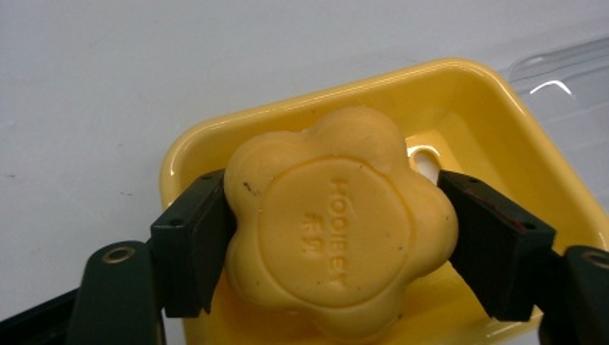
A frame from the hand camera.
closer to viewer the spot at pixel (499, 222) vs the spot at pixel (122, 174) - the spot at pixel (499, 222)
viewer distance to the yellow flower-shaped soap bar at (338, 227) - 70 mm
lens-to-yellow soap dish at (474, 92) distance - 121 mm
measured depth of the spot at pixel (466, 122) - 128 mm
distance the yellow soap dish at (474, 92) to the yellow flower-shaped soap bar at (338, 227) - 89 mm
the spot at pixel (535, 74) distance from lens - 163 mm
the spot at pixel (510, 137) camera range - 113 mm
